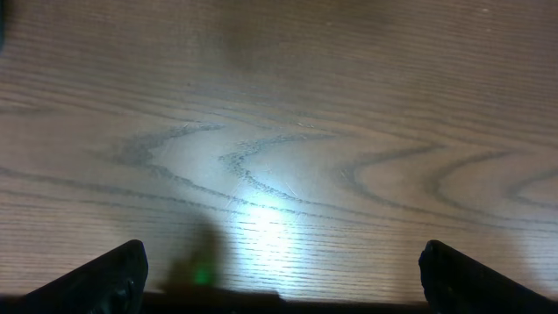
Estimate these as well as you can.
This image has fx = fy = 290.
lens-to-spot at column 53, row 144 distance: 25cm
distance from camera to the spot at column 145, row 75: 25cm
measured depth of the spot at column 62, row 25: 23cm
